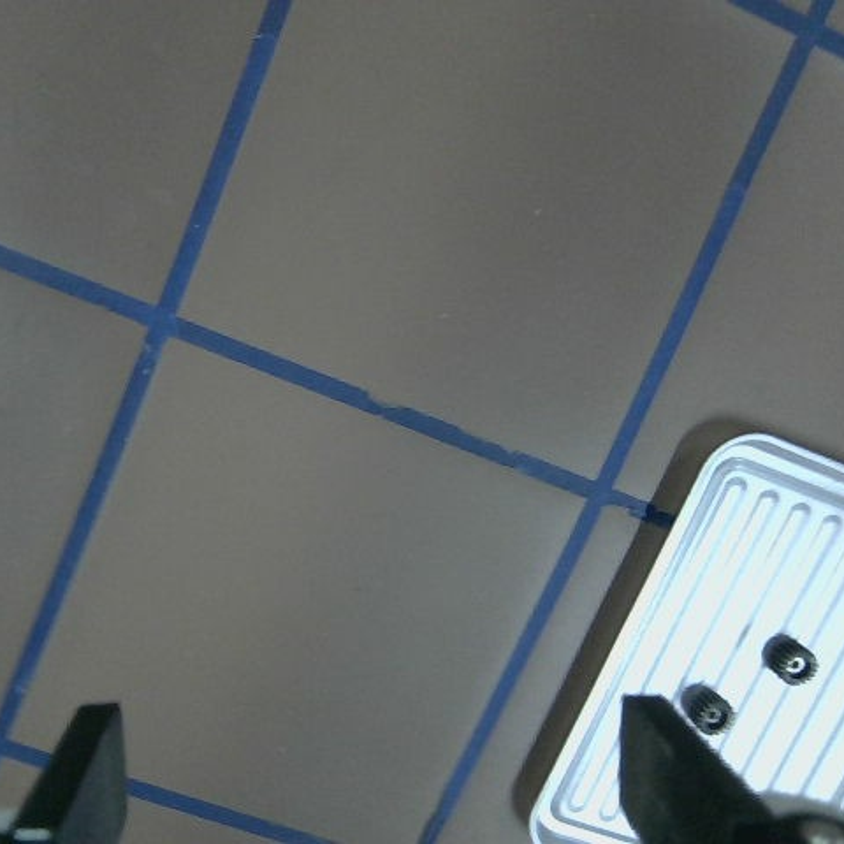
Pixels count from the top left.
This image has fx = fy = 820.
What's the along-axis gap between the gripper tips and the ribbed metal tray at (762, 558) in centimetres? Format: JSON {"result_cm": 25.5}
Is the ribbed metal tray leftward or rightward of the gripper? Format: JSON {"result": "right"}
